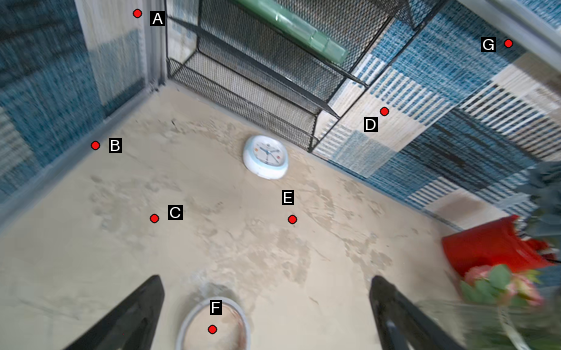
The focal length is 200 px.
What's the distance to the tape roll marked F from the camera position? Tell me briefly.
Somewhere near 0.258 m.

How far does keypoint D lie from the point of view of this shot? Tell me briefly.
It's roughly 0.481 m from the lens.

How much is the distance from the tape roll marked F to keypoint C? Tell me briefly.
Estimated: 0.174 m.

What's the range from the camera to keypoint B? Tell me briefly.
Roughly 0.333 m from the viewpoint.

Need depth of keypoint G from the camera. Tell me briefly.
The depth is 0.366 m.

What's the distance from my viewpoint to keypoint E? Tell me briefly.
About 0.424 m.

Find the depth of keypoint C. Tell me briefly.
About 0.313 m.

